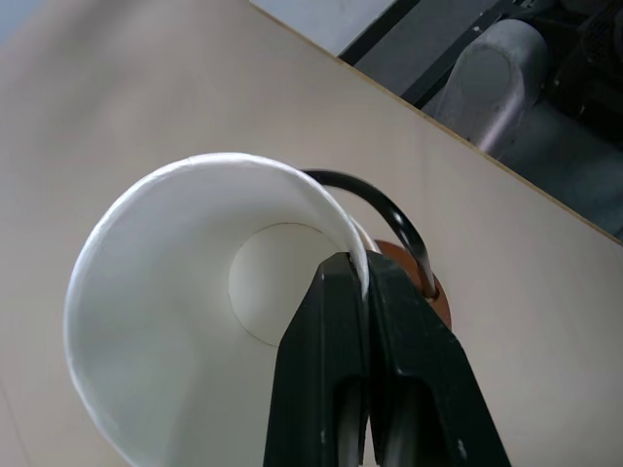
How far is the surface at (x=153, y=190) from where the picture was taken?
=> about 3.3 inches
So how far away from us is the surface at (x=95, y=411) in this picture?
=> about 3.2 inches
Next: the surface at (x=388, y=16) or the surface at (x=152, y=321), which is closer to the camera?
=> the surface at (x=152, y=321)
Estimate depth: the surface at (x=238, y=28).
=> about 13.6 inches
